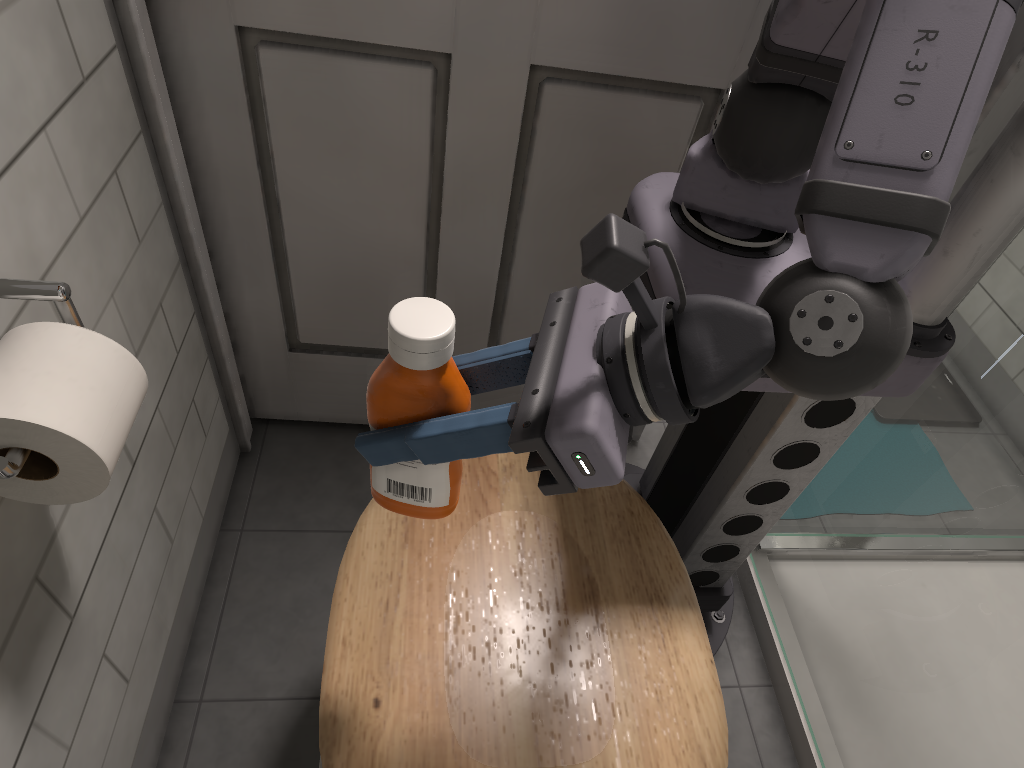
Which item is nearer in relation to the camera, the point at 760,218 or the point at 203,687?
the point at 760,218

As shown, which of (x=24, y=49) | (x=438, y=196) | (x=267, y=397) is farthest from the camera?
(x=267, y=397)

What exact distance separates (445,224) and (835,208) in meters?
0.808

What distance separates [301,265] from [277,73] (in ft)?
1.039

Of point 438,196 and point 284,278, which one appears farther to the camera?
point 284,278

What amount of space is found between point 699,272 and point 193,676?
3.248ft

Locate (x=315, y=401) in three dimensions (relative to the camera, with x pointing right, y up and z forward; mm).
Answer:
(-409, -36, 1340)

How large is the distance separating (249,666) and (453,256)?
0.752 m

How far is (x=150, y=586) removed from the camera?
2.927 ft

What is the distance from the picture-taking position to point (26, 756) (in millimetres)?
614

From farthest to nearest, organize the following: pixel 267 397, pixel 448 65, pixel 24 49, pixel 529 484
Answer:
pixel 267 397 → pixel 448 65 → pixel 529 484 → pixel 24 49

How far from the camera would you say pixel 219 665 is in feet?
3.436

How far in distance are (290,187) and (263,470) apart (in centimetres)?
59.7

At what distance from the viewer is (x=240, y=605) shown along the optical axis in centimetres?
111.6

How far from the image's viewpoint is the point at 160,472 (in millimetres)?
910

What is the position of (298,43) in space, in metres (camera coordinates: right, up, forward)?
(-0.278, 0.444, 0.840)

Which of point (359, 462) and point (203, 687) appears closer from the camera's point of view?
point (203, 687)

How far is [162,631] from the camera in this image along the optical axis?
0.943 m

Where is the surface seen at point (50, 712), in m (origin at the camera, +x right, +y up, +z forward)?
(-0.467, -0.333, 0.653)

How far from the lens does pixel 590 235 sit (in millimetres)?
299

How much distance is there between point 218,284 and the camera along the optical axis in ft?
3.639

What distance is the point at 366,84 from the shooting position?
872mm

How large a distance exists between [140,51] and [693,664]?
935mm
